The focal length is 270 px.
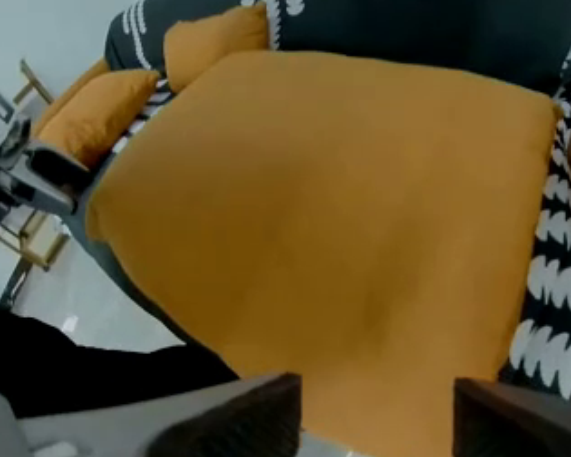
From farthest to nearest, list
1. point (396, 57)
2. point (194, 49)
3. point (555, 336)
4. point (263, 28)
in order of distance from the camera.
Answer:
1. point (194, 49)
2. point (263, 28)
3. point (396, 57)
4. point (555, 336)

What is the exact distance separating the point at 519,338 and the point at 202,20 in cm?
83.7

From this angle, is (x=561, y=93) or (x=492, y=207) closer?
(x=492, y=207)

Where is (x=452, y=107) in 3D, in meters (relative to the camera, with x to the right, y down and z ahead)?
(0.148, -0.118, 0.211)

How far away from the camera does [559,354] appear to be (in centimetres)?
12.8

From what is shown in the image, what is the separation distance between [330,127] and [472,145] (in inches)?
5.08

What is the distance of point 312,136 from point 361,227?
0.10 m

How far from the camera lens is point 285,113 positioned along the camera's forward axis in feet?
0.91

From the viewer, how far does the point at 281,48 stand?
566 millimetres

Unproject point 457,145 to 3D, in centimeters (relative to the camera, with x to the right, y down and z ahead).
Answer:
(14.0, -7.3, 19.3)

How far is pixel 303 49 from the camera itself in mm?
537

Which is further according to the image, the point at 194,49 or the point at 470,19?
the point at 194,49

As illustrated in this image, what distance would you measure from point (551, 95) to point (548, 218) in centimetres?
26.7

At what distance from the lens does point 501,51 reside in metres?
0.30

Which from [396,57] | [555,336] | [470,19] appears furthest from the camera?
[396,57]

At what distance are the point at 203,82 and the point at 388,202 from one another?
0.34 meters

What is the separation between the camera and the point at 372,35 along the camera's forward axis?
430mm

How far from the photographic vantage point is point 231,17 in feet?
1.73

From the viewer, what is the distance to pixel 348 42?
0.47 meters

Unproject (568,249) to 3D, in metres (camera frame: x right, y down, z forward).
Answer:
(0.264, 0.018, 0.168)

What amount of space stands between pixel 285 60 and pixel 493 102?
0.852 ft

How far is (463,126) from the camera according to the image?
7.83 inches
